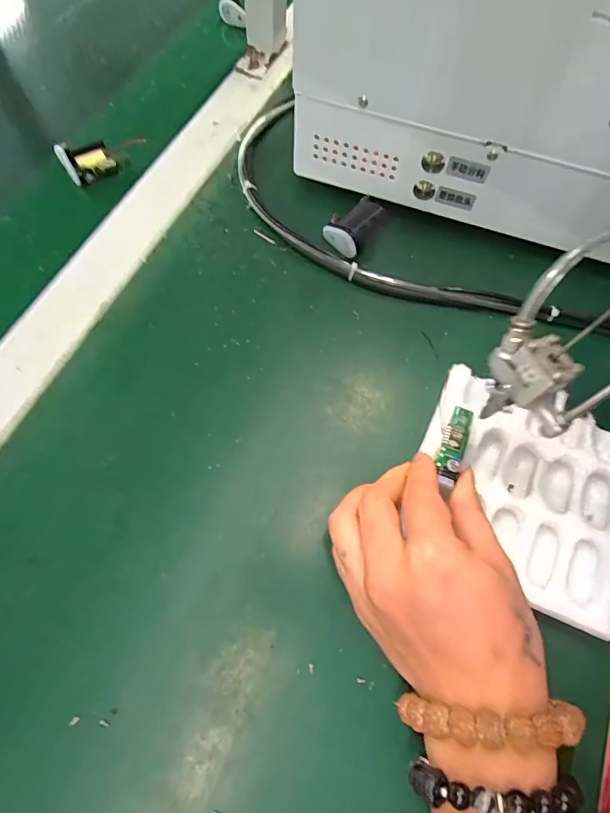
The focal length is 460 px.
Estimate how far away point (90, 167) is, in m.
0.40
